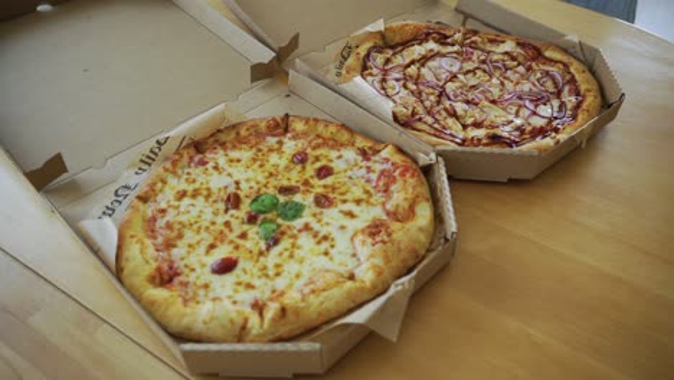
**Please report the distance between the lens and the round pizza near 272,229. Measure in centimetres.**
97.9 cm

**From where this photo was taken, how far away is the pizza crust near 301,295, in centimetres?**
89.4 cm

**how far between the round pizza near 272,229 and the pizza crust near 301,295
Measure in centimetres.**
10.9 cm

